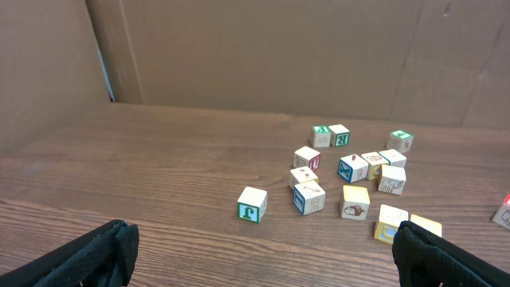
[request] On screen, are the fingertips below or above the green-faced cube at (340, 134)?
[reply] below
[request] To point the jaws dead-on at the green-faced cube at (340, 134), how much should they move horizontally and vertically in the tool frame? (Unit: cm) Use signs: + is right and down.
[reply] (+15.6, +12.1)
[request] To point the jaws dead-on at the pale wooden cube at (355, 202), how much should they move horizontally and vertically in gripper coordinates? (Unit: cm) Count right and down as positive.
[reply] (+12.2, +13.1)
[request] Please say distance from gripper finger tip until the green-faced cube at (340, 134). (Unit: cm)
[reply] 41.5
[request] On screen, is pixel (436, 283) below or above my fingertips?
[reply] below
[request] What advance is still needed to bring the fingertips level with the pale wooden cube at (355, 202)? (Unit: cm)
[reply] 18.2
